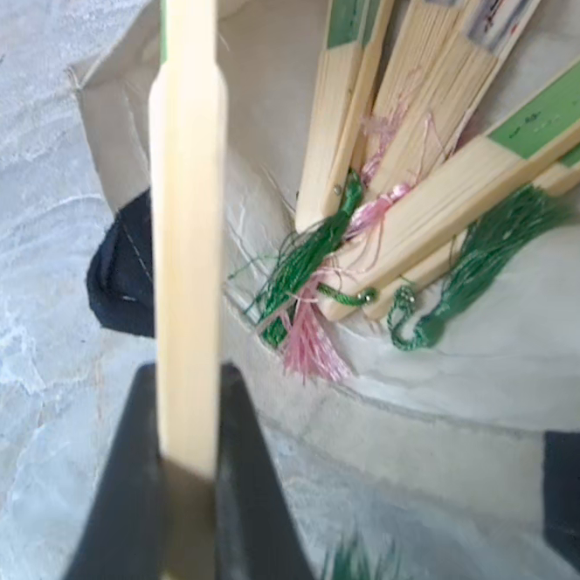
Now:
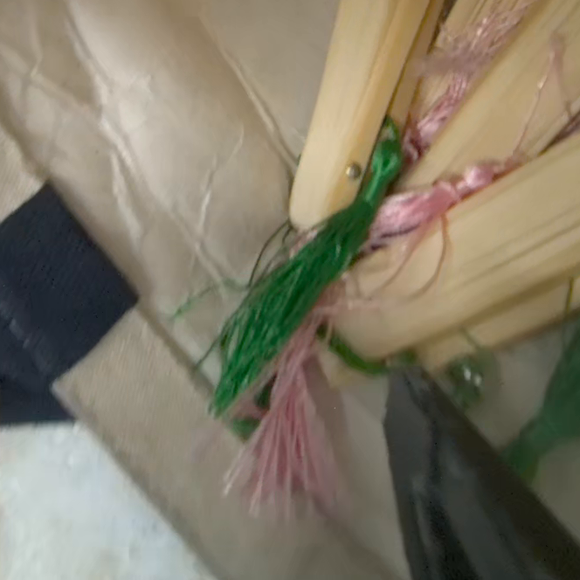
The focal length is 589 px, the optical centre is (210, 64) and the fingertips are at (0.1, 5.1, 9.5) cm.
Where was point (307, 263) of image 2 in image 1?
[314, 243]
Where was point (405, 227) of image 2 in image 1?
[363, 225]
